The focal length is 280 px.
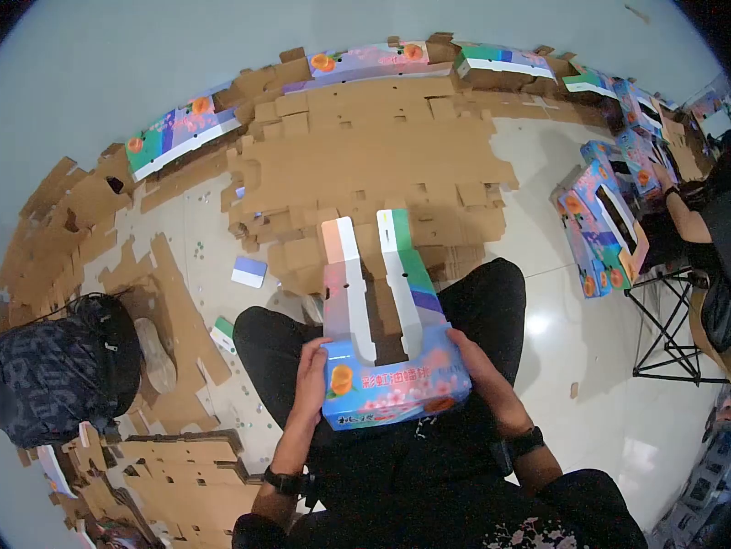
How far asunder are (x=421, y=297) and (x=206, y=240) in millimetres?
740

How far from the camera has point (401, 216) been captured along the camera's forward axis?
0.727m

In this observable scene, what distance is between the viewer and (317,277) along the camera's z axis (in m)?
0.715

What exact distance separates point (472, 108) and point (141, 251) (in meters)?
1.354

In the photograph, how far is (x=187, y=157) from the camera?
913 mm

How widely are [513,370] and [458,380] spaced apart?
20.1 cm

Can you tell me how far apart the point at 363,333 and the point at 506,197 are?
27.45 inches

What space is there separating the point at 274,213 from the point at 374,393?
0.573 meters

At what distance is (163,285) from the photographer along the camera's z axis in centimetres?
82.7

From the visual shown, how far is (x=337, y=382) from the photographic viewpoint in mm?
441

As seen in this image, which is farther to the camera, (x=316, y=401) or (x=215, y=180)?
(x=215, y=180)

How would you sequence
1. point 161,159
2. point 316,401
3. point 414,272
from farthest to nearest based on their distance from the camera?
point 161,159, point 414,272, point 316,401

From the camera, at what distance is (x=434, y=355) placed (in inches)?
17.95

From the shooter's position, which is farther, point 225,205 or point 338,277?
point 225,205

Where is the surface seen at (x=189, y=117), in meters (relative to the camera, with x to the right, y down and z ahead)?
(-0.581, -0.542, 0.703)

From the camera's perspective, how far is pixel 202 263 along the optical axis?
0.844 metres

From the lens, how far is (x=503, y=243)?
79.7 cm

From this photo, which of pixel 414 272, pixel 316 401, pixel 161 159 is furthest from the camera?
pixel 161 159

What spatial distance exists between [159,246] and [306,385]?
862 mm

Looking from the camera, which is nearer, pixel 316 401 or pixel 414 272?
pixel 316 401

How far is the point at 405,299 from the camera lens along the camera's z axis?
22.70 inches

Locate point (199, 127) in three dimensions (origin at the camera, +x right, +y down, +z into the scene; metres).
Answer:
(-0.543, -0.504, 0.725)

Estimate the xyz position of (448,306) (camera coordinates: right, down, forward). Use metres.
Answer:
(0.187, 0.071, 0.614)
